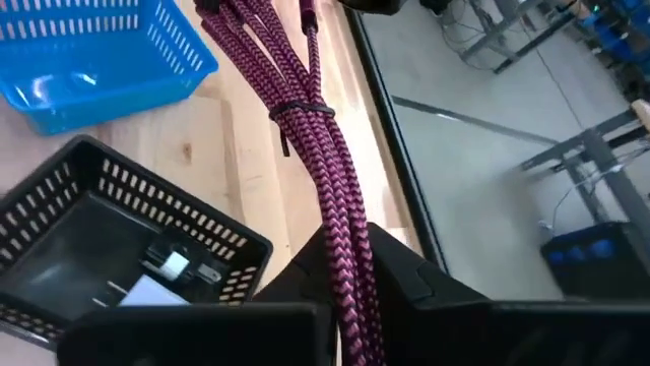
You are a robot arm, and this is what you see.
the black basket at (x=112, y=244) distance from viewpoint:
24.4 centimeters
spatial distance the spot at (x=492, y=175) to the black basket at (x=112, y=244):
259.5 centimeters
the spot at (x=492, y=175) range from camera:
242.9 centimeters
